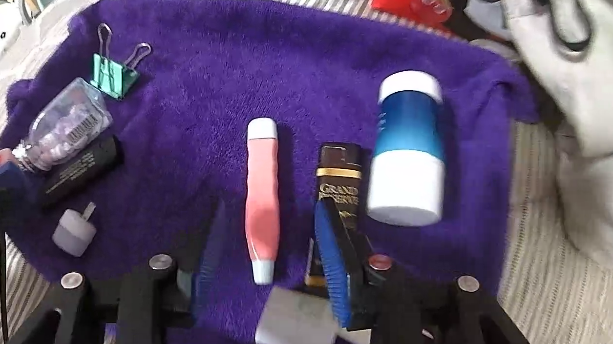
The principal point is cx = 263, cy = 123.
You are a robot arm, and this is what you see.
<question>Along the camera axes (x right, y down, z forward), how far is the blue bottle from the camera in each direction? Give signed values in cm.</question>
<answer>[6.2, 1.1, 12.4]</answer>
